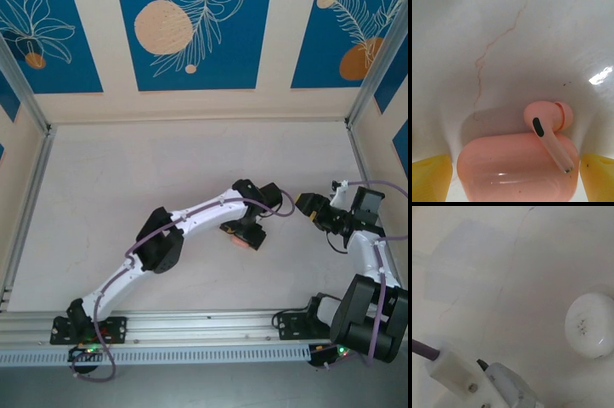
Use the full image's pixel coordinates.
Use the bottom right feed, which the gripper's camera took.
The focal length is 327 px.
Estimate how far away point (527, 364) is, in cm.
32.0
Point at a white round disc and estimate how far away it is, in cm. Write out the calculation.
Position in the image: (594, 325)
Opposite edges: (594, 292), (594, 358)
Size in the image = 358 − 292 = 66 px
Actual size ≈ 4.8 cm
Distance from the camera = focal length × actual size / size in the image = 327 × 4.8 / 66 = 23.8 cm
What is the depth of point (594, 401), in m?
0.246
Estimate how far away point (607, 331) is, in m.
0.222
